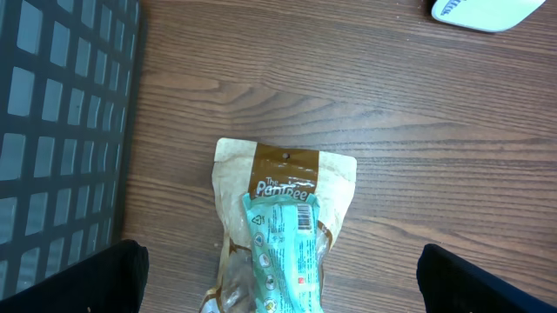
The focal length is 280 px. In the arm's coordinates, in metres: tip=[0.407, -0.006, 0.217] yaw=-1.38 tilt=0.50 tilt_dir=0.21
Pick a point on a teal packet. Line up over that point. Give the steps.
Teal packet: at (281, 216)
Spot straight below the gripper: (279, 199)
Error right in the picture ≈ 0.001 m
Error up in the picture ≈ -0.015 m
Picture right, in the arm's axes = (cos(yaw), sin(yaw)) = (cos(-1.38), sin(-1.38)) = (0.190, -0.982)
Picture up, in the arm's axes = (-sin(yaw), cos(yaw)) = (0.982, 0.190)
Move = error right × picture right + error up × picture up = 0.001 × (0.190, -0.982) + (-0.015) × (0.982, 0.190) = (-0.015, -0.004) m
New position = tip + move = (0.407, -0.006) + (-0.015, -0.004) = (0.392, -0.010) m
Length of the move = √((-0.015)² + (-0.004)²) = 0.016 m
Lined up to begin with (within 0.02 m)? 0.016 < 0.02, so yes
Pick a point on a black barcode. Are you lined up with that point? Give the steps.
Black barcode: at (305, 208)
Spot straight below the gripper: (279, 199)
Error right in the picture ≈ 0.025 m
Error up in the picture ≈ -0.008 m
Picture right, in the arm's axes = (cos(yaw), sin(yaw)) = (cos(-1.38), sin(-1.38)) = (0.190, -0.982)
Picture up, in the arm's axes = (-sin(yaw), cos(yaw)) = (0.982, 0.190)
Move = error right × picture right + error up × picture up = 0.025 × (0.190, -0.982) + (-0.008) × (0.982, 0.190) = (-0.003, -0.026) m
New position = tip + move = (0.407, -0.006) + (-0.003, -0.026) = (0.404, -0.032) m
Length of the move = √((-0.003)² + (-0.026)²) = 0.026 m
Lined up (within 0.02 m)? 0.026 ≥ 0.02, so no
